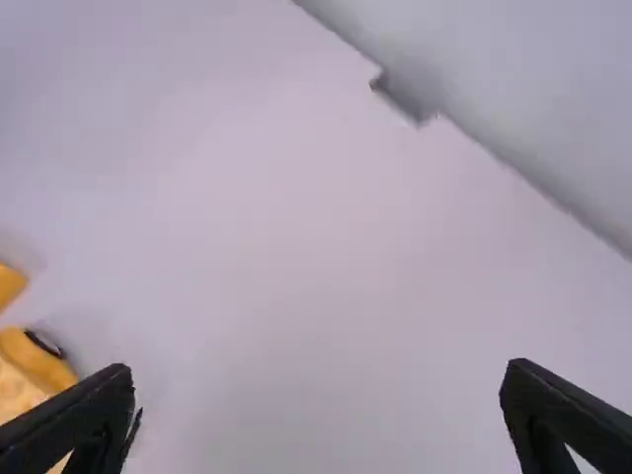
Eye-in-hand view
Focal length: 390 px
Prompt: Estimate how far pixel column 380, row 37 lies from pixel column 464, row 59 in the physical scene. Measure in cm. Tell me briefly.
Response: As the crow flies, pixel column 464, row 59 to pixel column 380, row 37 is 9.0 centimetres.

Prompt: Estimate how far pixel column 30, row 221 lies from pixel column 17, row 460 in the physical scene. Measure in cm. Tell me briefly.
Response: As the crow flies, pixel column 17, row 460 to pixel column 30, row 221 is 26.2 centimetres.

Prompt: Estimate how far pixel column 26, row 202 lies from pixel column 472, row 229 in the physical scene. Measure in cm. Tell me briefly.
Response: As the crow flies, pixel column 472, row 229 to pixel column 26, row 202 is 34.5 centimetres.

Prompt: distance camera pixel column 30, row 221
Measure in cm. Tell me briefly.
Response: The range from the camera to pixel column 30, row 221 is 26.7 centimetres.

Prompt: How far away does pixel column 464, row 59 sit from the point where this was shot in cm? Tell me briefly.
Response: Pixel column 464, row 59 sits 34.7 centimetres from the camera.

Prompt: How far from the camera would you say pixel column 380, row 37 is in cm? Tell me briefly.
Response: From the lens, pixel column 380, row 37 is about 38.8 centimetres away.

